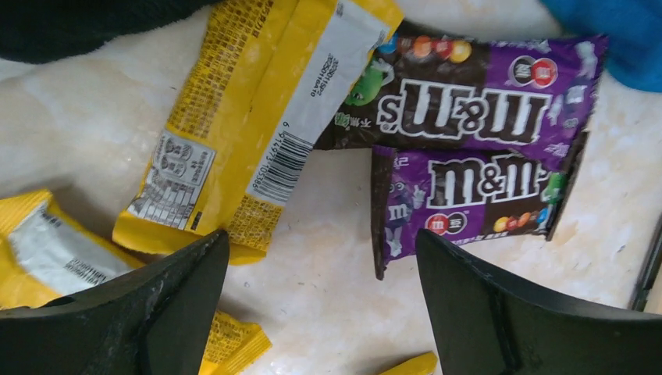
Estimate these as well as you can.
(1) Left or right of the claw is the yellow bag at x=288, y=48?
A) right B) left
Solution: B)
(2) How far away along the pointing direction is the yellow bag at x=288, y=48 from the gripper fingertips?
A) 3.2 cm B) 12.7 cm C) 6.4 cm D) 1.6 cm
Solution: A)
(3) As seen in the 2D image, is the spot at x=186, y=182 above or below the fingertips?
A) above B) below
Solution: A)
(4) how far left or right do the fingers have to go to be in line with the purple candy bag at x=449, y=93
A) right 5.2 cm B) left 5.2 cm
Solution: A)
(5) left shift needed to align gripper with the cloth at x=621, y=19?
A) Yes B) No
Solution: B)
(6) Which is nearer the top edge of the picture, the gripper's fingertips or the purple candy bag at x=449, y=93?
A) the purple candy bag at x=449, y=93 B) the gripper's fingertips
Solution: A)
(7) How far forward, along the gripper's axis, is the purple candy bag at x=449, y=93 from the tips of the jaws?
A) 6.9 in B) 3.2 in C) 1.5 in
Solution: C)
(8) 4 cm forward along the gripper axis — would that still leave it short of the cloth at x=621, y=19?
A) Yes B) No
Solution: A)
